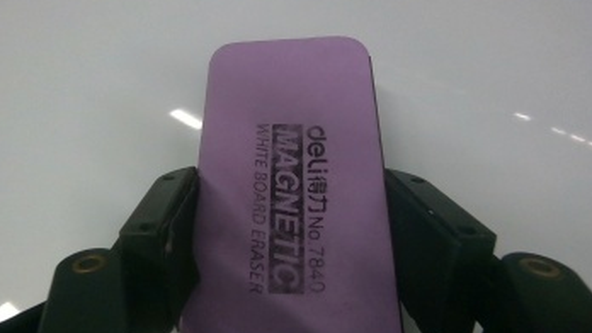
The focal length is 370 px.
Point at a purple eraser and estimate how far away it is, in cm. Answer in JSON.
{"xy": [290, 318], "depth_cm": 7.7}
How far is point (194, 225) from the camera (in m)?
0.087
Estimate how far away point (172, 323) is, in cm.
7.4
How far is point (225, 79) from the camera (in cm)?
10.0
